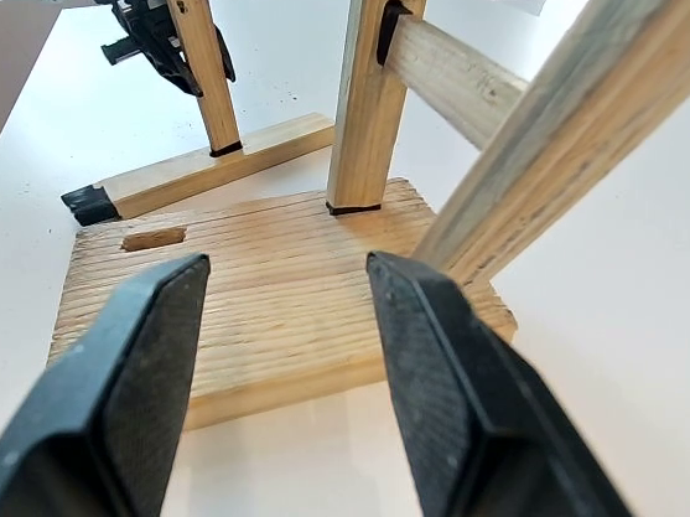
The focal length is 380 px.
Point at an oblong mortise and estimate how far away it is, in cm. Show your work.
Pixel: (155, 238)
Opposite edges: (121, 245), (184, 233)
Span in the image = √((184 − 121)² + (245 − 233)²) = 64 px
True span ≈ 3.7 cm
Depth = focal length × true span / span in the image = 380 × 3.7 / 64 = 22.0 cm
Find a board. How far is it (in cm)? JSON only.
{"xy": [290, 336], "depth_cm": 17.2}
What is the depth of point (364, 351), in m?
0.166
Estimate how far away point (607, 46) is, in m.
0.079
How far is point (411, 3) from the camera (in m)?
0.161
